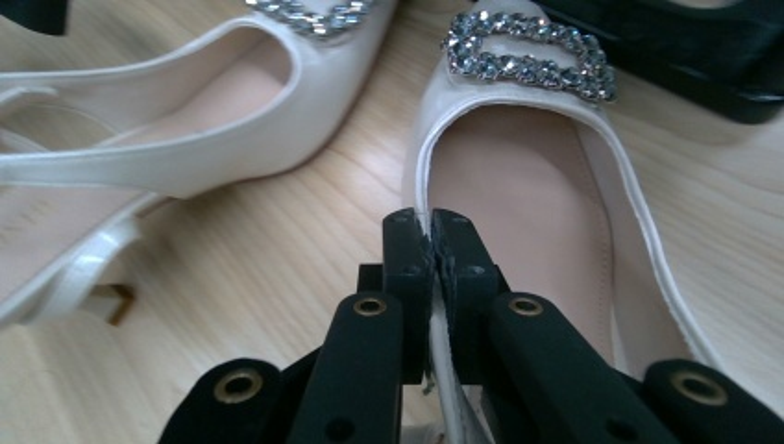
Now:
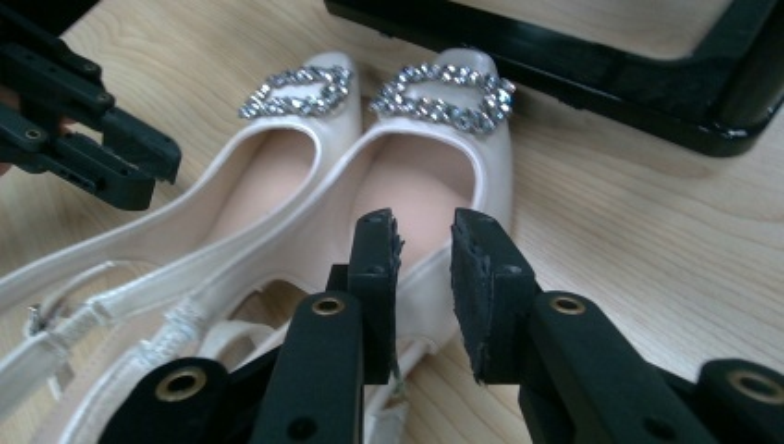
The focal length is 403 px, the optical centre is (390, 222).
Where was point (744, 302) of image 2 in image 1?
[759, 280]
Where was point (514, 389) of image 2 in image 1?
hidden
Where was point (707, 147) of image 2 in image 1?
[736, 112]
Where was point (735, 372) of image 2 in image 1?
on the gripper
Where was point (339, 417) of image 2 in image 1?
on the gripper
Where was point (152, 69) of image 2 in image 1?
out of view
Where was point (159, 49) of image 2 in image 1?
out of view
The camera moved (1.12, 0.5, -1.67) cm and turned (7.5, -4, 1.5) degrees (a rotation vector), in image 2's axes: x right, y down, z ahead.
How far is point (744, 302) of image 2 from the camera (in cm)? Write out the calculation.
Match in image 1: (759, 280)
Lens distortion: small
Corrected for the turn = (759, 280) rotated by (-7.5, 4, -1.5) degrees = (828, 330)
Disparity in x = 828 - 744 = 84 px
Pixels from centre = 828 - 390 = 438 px
Depth = (focal length · move right - pixels from centre · move ahead) / disparity = (403 · 1.12 - 438 · (-1.67)) / 84 = (451.36 - (-731.46)) / 84 = 1182.82 / 84 = 14.1 cm
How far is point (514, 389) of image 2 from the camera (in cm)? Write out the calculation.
Match in image 1: hidden, so can't triangulate
Estimated depth ≈ 15.0 cm
